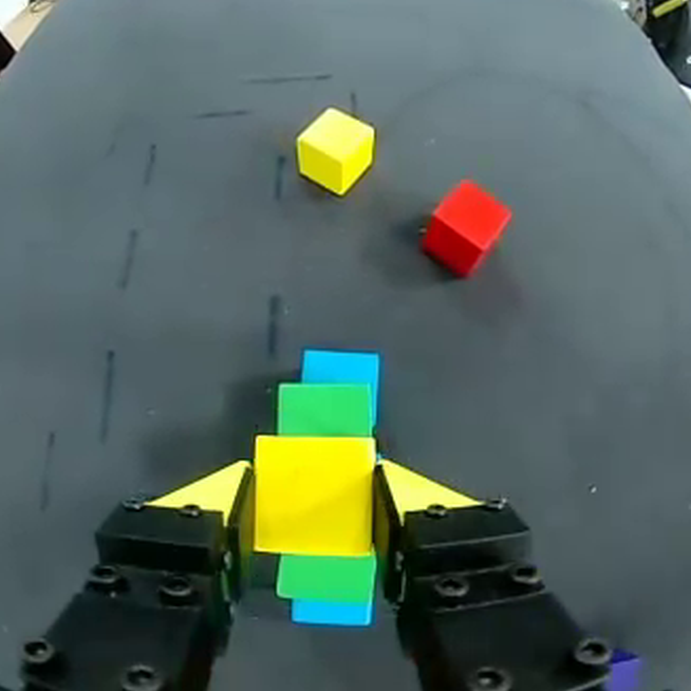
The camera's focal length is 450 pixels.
1. Distance from the blue cube at (322, 364) to the red cube at (468, 225)?
Options: 26.2 centimeters | 9.6 centimeters | 15.9 centimeters
9.6 centimeters
2. will need to grip the red cube at (468, 225), how wide is it
Options: 1.7 centimeters | 3.2 centimeters
3.2 centimeters
3. I want to know how far the yellow cube at (337, 146) is from the camera.
Options: 11.1 centimeters | 22.2 centimeters
22.2 centimeters
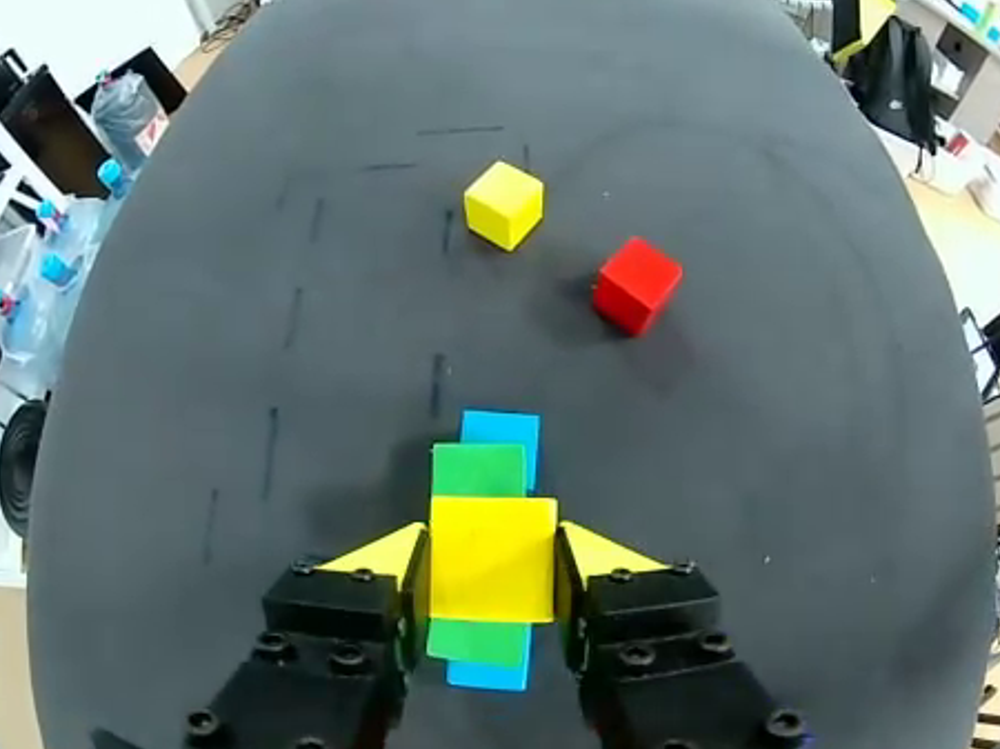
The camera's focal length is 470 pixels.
4. Distance from the blue cube at (496, 430) to the green cube at (472, 470)?
Options: 3.7 centimeters | 6.4 centimeters
3.7 centimeters
5. I want to know how far the red cube at (634, 287) is from the camera.
Options: 11.2 centimeters | 20.5 centimeters
20.5 centimeters
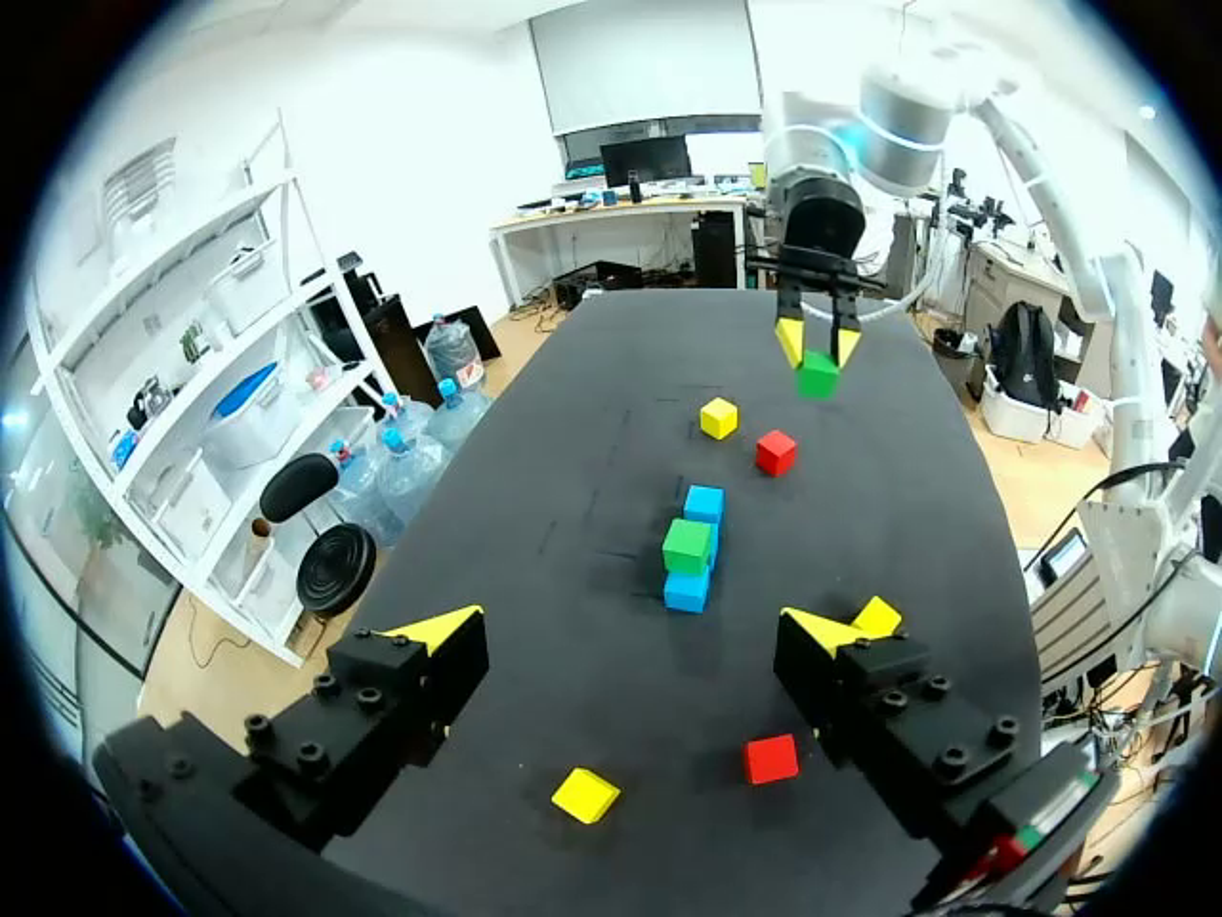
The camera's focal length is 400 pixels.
6. Distance from the green cube at (690, 539) to the red cube at (770, 755)?
Options: 16.7 centimeters | 29.0 centimeters
16.7 centimeters
7. I want to know how far the red cube at (770, 755) is from the camera.
Options: 132.5 centimeters | 36.8 centimeters | 69.8 centimeters | 19.4 centimeters
19.4 centimeters
